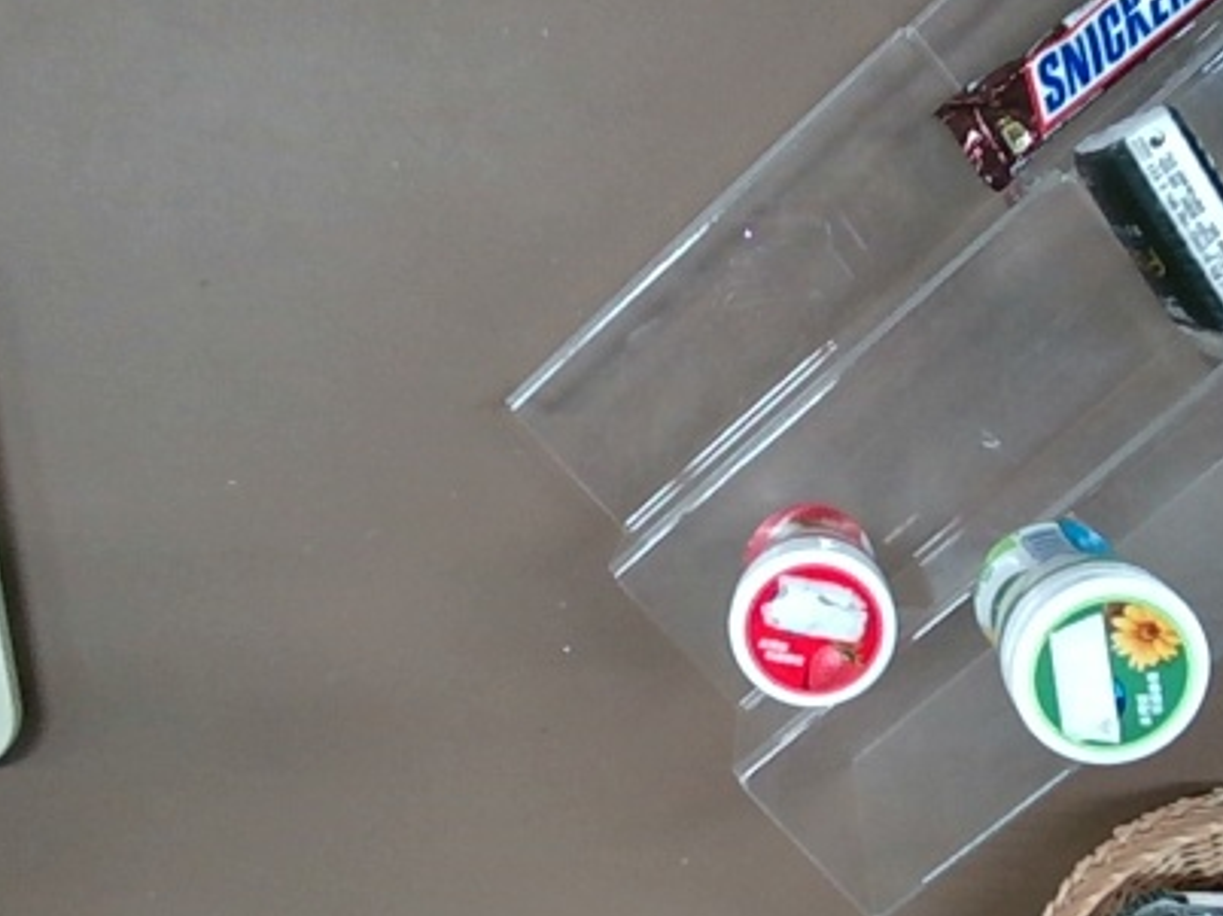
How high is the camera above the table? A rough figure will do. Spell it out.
twenty-one inches
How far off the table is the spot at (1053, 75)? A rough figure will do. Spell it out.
two inches
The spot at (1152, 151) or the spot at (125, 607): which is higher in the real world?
the spot at (1152, 151)
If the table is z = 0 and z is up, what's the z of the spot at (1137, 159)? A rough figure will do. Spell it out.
six inches
